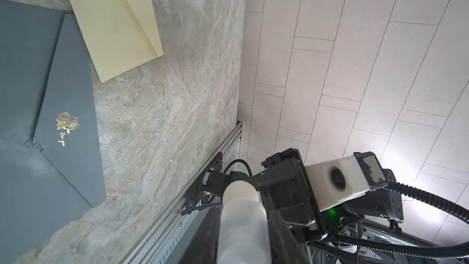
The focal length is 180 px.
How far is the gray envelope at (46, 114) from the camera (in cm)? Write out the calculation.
Actual span ≈ 22.1 cm
Opposite edges: (46, 9), (46, 238)
Span in the image = 238 - 9 = 229 px
Distance from the camera = focal length * actual span / span in the image = 180 * 22.1 / 229 = 17.4 cm
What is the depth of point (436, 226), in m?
0.684
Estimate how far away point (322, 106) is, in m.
0.688
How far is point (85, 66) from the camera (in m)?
0.204
